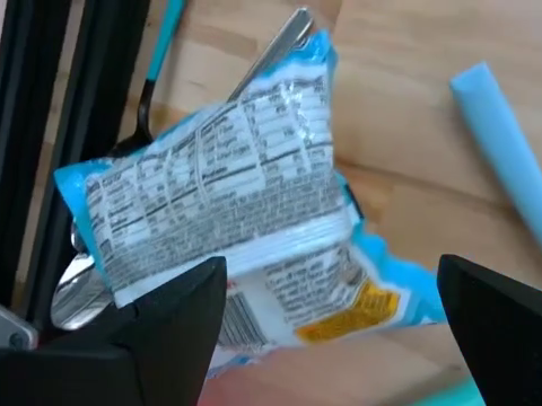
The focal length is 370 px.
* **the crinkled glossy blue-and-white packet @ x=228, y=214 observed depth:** 122 mm.
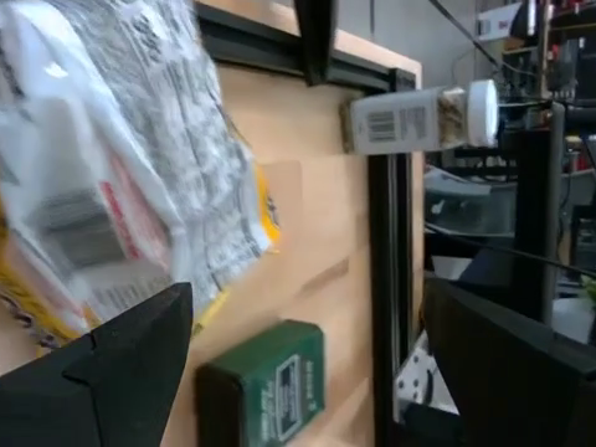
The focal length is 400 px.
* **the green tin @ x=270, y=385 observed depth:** 207 mm.
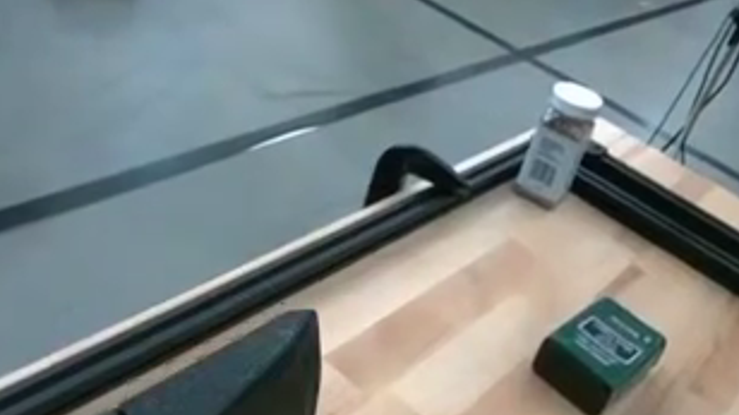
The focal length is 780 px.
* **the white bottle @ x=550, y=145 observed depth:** 671 mm.
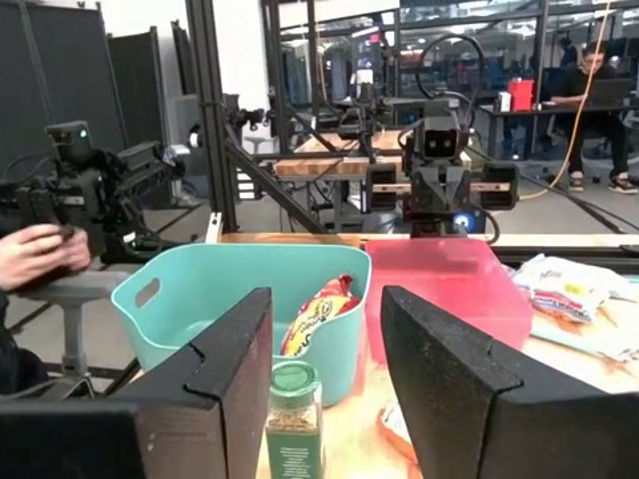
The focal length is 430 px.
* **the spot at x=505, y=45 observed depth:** 4124 mm.
